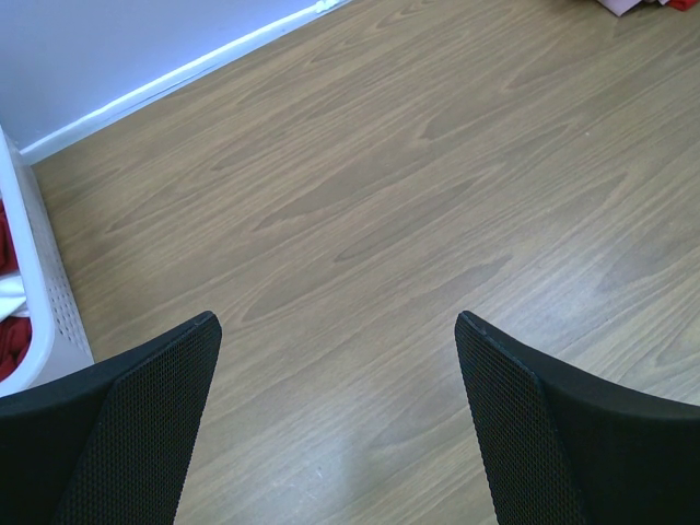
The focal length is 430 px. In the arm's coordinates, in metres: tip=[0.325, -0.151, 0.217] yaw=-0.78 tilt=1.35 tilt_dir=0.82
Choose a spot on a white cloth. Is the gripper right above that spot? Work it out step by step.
White cloth: pixel (13, 300)
Spot straight below the gripper: (380, 412)
Offset right in the image ≈ -0.299 m
Offset up in the image ≈ 0.086 m
Image right, in the arm's axes = (cos(yaw), sin(yaw)) = (cos(-0.78), sin(-0.78)) = (0.711, -0.703)
Image up, in the arm's axes = (-sin(yaw), cos(yaw)) = (0.703, 0.711)
Move = offset right · image right + offset up · image up = -0.299 · (0.711, -0.703) + 0.086 · (0.703, 0.711) = (-0.152, 0.271) m
Goal = tip + move = (0.325, -0.151) + (-0.152, 0.271) = (0.173, 0.120) m
Distance to move = √((-0.152)² + 0.271²) = 0.311 m
Lined up (within 0.02 m)? 0.311 ≥ 0.02, so no
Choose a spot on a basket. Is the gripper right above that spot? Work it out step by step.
Basket: pixel (59, 350)
Spot straight below the gripper: (380, 412)
Offset right in the image ≈ -0.215 m
Offset up in the image ≈ 0.032 m
Image right, in the arm's axes = (cos(yaw), sin(yaw)) = (cos(-0.78), sin(-0.78)) = (0.711, -0.703)
Image up, in the arm's axes = (-sin(yaw), cos(yaw)) = (0.703, 0.711)
Move = offset right · image right + offset up · image up = -0.215 · (0.711, -0.703) + 0.032 · (0.703, 0.711) = (-0.130, 0.174) m
Goal = tip + move = (0.325, -0.151) + (-0.130, 0.174) = (0.195, 0.023) m
Distance to move = √((-0.130)² + 0.174²) = 0.217 m
Lined up (within 0.02 m)? 0.217 ≥ 0.02, so no
